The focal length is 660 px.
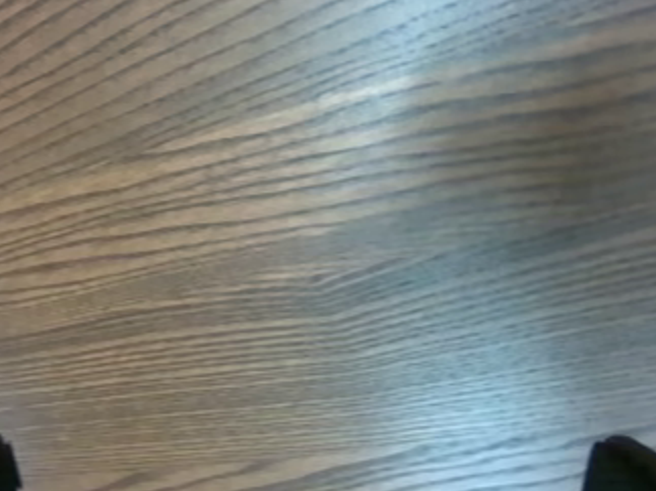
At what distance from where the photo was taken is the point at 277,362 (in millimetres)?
310

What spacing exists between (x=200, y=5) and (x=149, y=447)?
0.746ft

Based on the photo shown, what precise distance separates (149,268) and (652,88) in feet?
0.733

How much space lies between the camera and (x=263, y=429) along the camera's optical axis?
0.326 meters

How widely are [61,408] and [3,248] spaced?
0.094 meters

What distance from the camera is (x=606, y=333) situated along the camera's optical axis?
266mm

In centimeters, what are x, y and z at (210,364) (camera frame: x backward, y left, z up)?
(-32.1, 5.8, -5.8)

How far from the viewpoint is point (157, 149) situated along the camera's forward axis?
0.288 meters

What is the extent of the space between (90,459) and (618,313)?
28.2 centimetres

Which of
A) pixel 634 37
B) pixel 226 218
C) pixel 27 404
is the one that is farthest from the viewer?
pixel 27 404

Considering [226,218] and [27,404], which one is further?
[27,404]

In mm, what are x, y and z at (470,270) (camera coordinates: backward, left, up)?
(-272, -58, -10)

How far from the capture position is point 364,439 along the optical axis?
12.30 inches

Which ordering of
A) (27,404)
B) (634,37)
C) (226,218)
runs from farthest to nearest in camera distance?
(27,404) > (226,218) > (634,37)

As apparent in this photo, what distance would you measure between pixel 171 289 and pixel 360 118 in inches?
4.85

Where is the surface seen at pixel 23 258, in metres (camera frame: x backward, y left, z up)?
(-0.328, 0.155, -0.007)

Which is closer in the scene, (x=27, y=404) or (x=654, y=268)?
(x=654, y=268)

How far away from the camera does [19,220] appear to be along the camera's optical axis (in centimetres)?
32.1

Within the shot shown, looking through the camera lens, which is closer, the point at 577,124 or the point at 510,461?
the point at 577,124

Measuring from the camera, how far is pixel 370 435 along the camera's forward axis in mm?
311

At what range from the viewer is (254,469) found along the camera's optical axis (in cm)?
33.6

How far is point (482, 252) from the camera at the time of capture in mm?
268

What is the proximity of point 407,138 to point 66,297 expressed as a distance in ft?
0.627
